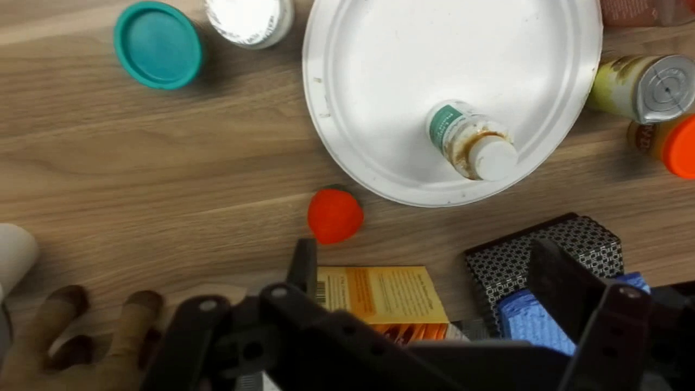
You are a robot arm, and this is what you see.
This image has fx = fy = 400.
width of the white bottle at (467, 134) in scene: 0.038 m
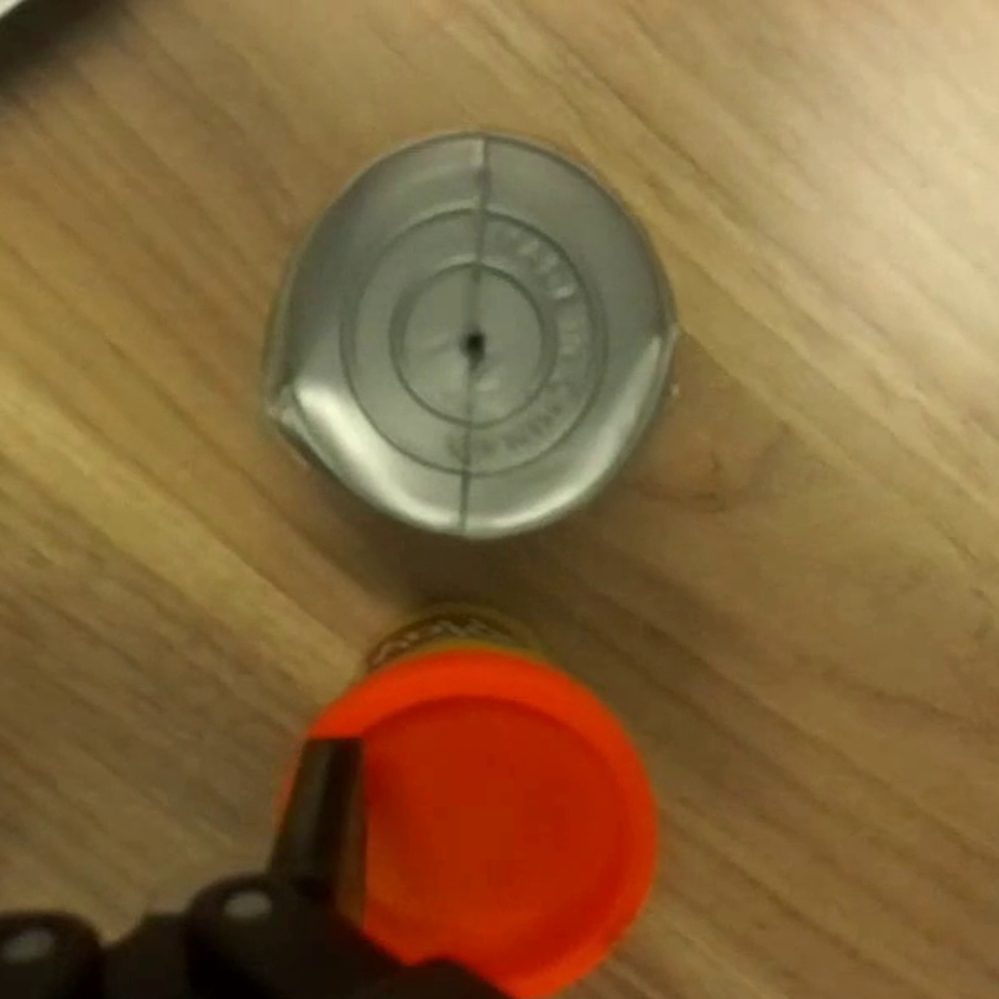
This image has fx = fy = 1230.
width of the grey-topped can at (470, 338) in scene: 0.043 m
